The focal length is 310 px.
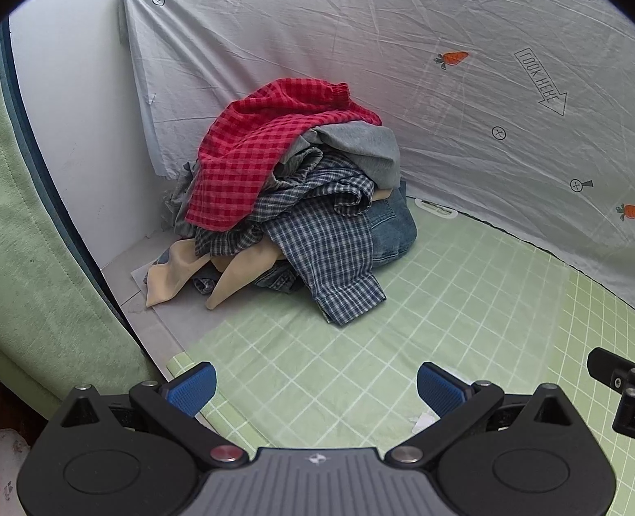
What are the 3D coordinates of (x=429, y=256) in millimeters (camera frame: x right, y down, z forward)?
(199, -5, 518)

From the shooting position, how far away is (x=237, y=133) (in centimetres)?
42.9

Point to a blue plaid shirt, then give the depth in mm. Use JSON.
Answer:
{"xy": [329, 257], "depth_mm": 412}

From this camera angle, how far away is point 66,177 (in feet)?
1.423

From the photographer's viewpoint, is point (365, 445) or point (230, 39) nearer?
point (365, 445)

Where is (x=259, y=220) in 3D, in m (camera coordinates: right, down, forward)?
(-0.082, -0.053, 0.424)

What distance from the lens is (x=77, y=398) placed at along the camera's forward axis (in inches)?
2.53

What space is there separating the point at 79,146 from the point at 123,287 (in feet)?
0.988

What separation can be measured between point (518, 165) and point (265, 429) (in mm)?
648

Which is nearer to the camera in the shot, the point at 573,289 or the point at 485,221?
the point at 573,289

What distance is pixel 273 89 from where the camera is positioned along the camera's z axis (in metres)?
0.426

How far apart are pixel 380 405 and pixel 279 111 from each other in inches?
17.20

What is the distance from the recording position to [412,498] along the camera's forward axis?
0.134 ft

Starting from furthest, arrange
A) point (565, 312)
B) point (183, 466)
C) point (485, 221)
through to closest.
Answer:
point (485, 221)
point (565, 312)
point (183, 466)

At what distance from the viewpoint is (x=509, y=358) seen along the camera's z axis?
362mm

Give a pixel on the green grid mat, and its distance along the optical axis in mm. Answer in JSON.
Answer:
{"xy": [460, 298], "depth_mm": 448}

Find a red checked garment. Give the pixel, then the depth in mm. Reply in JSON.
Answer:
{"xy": [252, 159], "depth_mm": 397}

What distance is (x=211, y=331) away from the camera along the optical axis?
42.3 centimetres

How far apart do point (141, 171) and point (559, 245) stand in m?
0.920

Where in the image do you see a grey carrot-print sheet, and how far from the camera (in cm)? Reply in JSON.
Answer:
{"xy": [460, 118], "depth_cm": 53.2}

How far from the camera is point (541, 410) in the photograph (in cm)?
6.5
